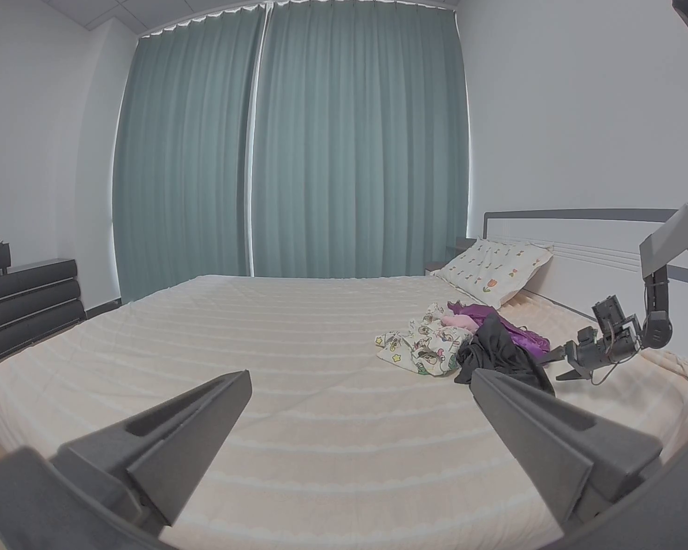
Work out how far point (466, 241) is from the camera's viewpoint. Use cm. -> 174.7
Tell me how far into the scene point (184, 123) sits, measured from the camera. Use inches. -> 65.7
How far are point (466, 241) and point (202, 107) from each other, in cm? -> 250.1
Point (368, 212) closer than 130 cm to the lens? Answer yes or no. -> no
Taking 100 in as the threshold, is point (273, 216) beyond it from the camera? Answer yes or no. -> no
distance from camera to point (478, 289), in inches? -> 42.1
